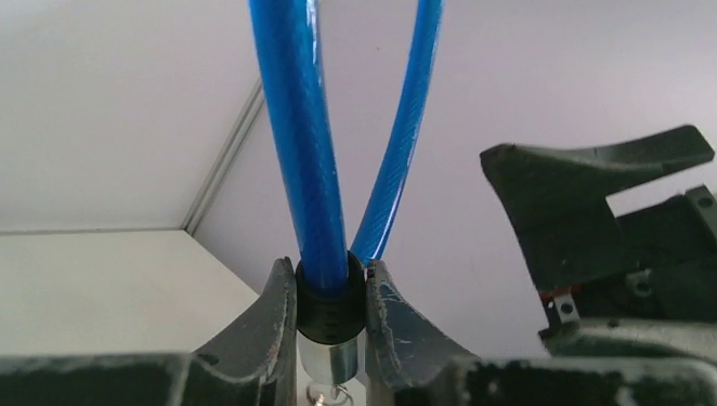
1. Which one's further back, point (575, 131) or point (560, 272)?
point (575, 131)
2. Measure how far point (444, 205) and point (334, 56) are from each other.
39.3 cm
3. Estimate the distance between the camera and point (444, 205).
90.3 cm
4. Point (353, 325) — depth?
12.1 cm
5. Which is closest to the camera between point (252, 359) and point (9, 53)?
point (252, 359)
6. what's the real distance point (9, 53) to point (353, 325)
68.1 cm
7. how far point (252, 359) from point (560, 272)
20.6 cm
8. How far does point (334, 56) lie from the point of view of this shot?
99.4 cm
